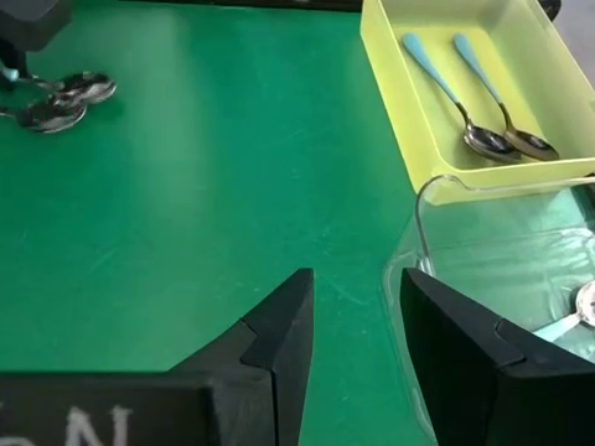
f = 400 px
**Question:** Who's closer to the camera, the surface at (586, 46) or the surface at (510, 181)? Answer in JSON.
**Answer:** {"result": "surface at (510, 181)"}

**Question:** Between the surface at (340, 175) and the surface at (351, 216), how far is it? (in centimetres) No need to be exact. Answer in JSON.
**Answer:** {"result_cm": 4}

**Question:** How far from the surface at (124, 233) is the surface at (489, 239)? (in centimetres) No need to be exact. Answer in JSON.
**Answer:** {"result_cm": 30}

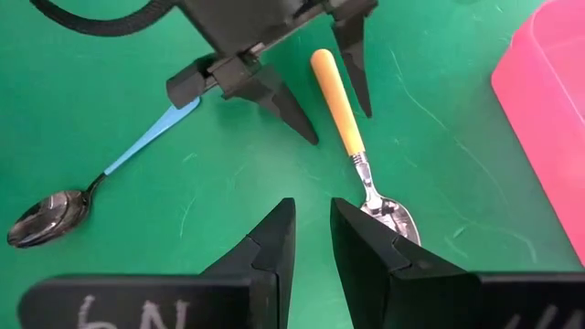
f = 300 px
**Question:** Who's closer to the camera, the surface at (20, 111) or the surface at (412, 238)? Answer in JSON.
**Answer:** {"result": "surface at (412, 238)"}

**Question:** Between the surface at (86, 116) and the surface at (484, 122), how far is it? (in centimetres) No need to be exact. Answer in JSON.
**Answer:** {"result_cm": 36}

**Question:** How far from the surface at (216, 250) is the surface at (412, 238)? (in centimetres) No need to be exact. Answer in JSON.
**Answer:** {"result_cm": 16}

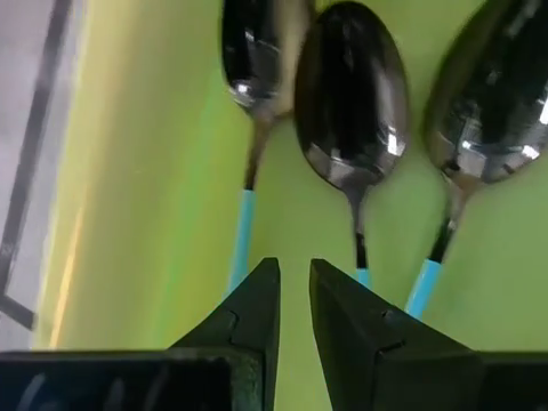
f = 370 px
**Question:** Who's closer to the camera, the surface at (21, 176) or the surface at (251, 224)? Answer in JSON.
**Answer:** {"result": "surface at (251, 224)"}

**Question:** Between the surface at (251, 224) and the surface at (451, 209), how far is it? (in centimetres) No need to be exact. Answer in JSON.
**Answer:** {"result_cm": 8}

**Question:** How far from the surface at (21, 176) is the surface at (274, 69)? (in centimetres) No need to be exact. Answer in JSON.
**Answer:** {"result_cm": 150}

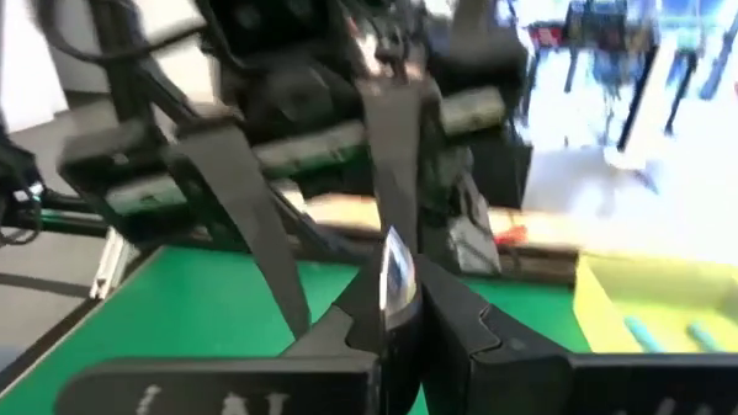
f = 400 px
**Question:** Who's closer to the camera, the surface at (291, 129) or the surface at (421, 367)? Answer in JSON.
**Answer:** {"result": "surface at (421, 367)"}

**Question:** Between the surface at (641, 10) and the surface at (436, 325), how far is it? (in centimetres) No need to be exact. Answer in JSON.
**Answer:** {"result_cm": 414}

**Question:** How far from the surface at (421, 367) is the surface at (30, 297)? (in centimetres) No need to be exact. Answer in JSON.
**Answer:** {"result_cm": 55}

